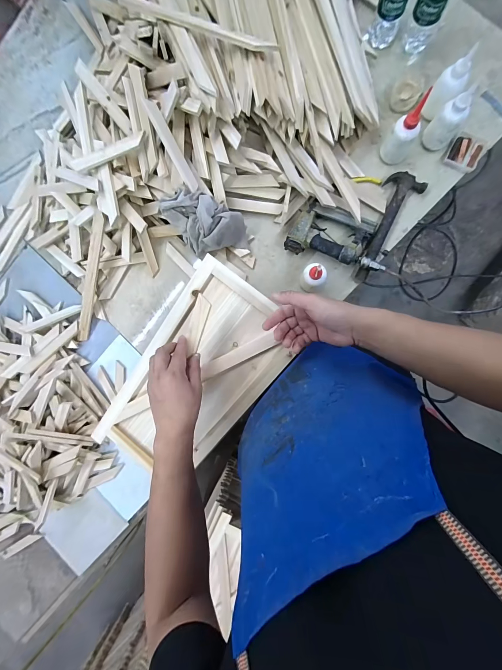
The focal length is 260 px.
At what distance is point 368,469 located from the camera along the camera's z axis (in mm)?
235

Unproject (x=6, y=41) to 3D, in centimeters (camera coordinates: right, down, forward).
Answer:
(-69.6, -83.7, 75.3)

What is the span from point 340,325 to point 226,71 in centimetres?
65.2

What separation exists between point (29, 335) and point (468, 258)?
174.5 cm

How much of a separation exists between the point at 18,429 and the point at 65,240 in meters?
0.526

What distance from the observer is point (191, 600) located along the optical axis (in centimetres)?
33.6

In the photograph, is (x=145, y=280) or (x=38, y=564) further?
(x=38, y=564)

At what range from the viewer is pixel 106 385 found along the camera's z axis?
780 mm

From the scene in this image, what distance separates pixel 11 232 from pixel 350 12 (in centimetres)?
104.4

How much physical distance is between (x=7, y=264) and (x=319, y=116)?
956 millimetres

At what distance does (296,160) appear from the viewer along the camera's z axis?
24.95 inches

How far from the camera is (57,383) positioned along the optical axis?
2.409ft

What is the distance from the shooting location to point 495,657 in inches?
6.71

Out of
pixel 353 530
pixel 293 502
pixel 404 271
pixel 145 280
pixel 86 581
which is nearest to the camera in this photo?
pixel 353 530

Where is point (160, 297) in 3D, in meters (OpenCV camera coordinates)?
(-0.260, -0.109, 0.761)

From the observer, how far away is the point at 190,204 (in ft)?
1.996

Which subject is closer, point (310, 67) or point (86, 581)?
point (310, 67)

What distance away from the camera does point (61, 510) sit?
80.4 cm

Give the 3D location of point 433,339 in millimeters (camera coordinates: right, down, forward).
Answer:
(239, 6, 346)

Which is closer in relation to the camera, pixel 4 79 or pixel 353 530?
pixel 353 530

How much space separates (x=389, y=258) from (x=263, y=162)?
0.927 metres

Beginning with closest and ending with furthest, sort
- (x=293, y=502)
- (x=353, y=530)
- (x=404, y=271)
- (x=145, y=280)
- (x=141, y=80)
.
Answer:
(x=353, y=530)
(x=293, y=502)
(x=141, y=80)
(x=145, y=280)
(x=404, y=271)

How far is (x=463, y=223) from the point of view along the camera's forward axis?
4.069 ft
